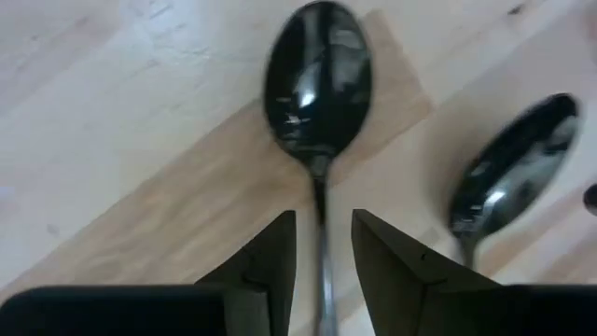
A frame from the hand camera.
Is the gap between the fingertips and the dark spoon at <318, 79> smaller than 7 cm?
yes

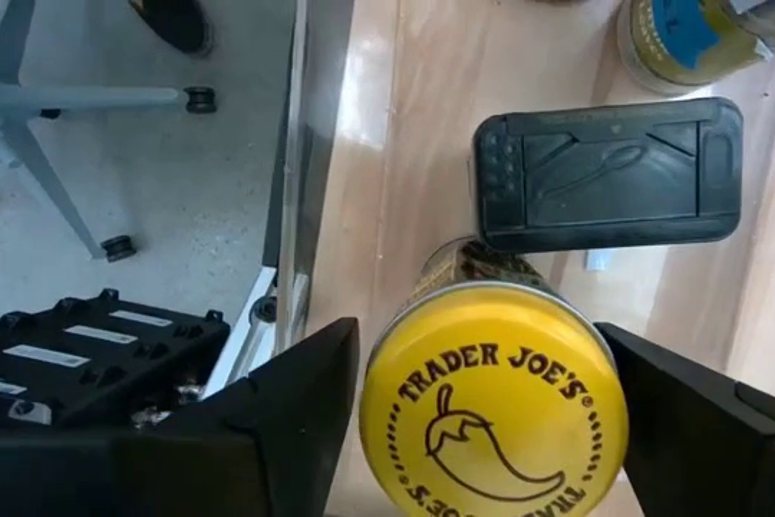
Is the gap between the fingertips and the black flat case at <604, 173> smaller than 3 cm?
no

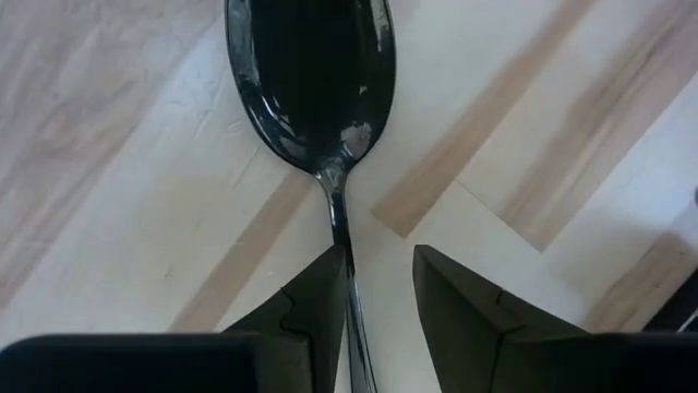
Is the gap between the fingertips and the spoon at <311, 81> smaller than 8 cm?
yes

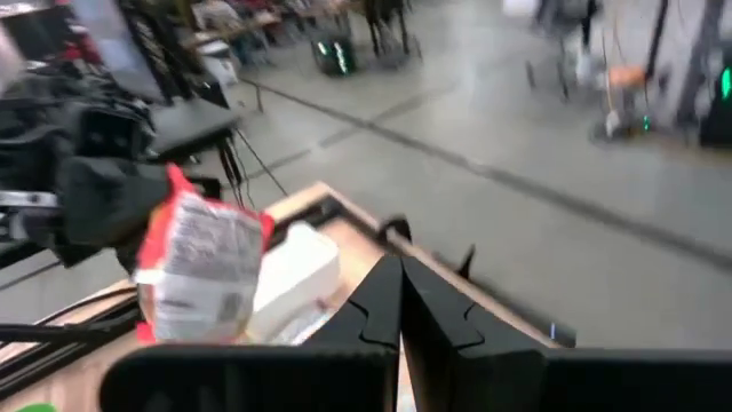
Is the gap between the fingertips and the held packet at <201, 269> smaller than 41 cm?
yes

